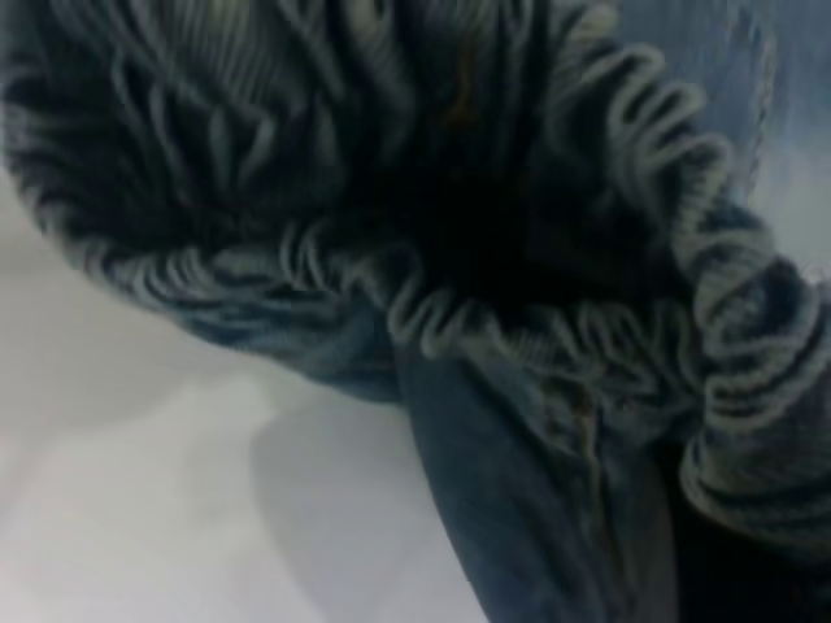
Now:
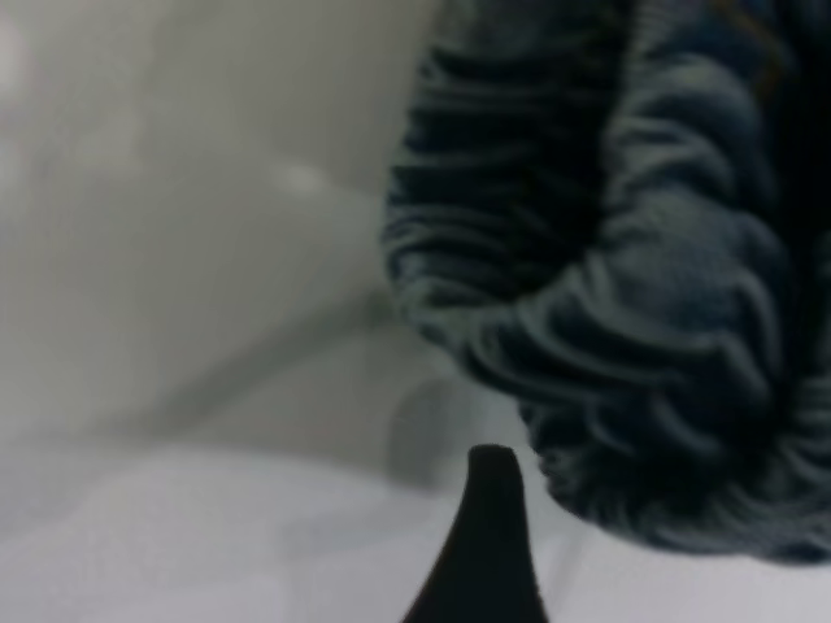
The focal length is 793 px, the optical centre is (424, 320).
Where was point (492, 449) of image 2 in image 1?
on the gripper
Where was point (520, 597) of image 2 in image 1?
on the gripper
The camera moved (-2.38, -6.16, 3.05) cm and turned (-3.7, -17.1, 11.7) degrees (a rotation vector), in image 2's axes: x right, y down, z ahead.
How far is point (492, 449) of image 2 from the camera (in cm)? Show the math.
In image 1: it moves with the camera, so can't triangulate
Estimated depth ~ 12.3 cm
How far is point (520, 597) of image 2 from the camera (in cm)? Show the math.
In image 1: it moves with the camera, so can't triangulate
Estimated depth ~ 8.5 cm
